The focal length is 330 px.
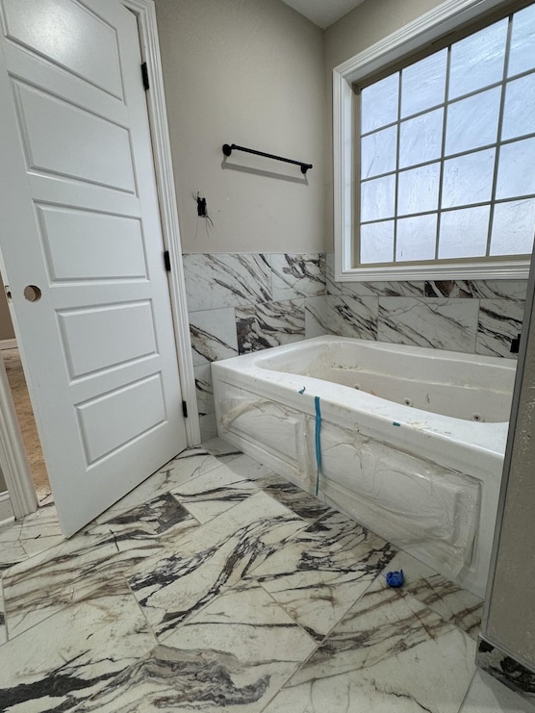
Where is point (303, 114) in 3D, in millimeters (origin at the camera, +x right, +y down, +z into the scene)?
(247, -1635, 2197)

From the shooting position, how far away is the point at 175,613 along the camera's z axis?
3.44ft

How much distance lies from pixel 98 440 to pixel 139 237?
3.14 ft

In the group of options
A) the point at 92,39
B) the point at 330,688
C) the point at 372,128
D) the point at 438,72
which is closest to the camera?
the point at 330,688

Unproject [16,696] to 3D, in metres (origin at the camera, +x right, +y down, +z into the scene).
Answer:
(-0.63, 0.86, 0.87)

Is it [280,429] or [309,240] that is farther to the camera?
[309,240]

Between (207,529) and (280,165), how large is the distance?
214cm

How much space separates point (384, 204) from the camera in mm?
2284

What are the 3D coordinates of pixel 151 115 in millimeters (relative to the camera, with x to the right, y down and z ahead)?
(-554, -1157, 1594)

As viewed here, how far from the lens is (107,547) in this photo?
1329 mm

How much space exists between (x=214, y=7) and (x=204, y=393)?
2083 millimetres

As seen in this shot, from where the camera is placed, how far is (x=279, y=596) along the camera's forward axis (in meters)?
1.07

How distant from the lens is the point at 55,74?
123 centimetres

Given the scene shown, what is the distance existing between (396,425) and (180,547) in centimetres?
94

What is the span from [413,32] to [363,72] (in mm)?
385

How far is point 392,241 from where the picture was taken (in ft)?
7.51

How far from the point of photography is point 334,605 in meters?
1.03

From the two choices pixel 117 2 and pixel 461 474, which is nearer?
pixel 461 474

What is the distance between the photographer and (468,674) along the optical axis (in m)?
0.82

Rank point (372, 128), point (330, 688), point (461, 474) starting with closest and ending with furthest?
point (330, 688) < point (461, 474) < point (372, 128)

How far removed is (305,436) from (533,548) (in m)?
0.87

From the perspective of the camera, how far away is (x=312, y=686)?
83 cm

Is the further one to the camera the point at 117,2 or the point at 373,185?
the point at 373,185
